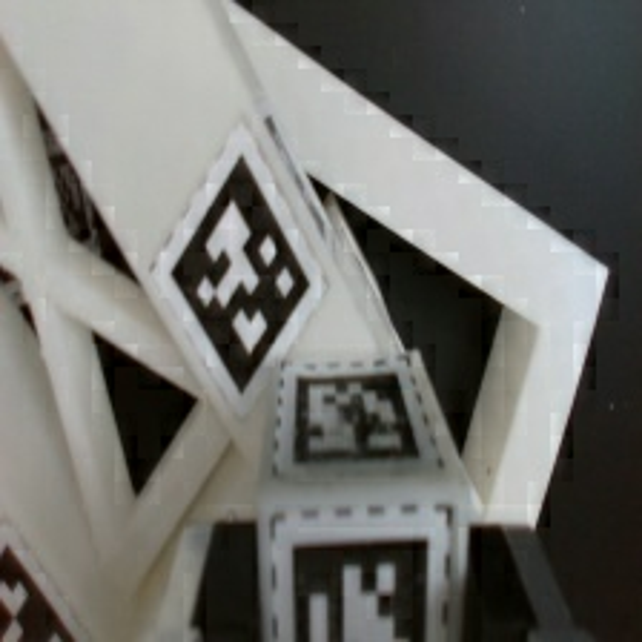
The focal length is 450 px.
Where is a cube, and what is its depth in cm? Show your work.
Position in the image: (368, 502)
Endpoints: (259, 497), (474, 497)
Size in pixels = 474 - 259 = 215 px
True size ≈ 3.2 cm
Distance from the camera = focal length · true size / size in pixels = 450 · 3.2 / 215 = 6.7 cm
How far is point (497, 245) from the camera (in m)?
0.164
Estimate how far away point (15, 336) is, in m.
0.112
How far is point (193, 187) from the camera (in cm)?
8.7
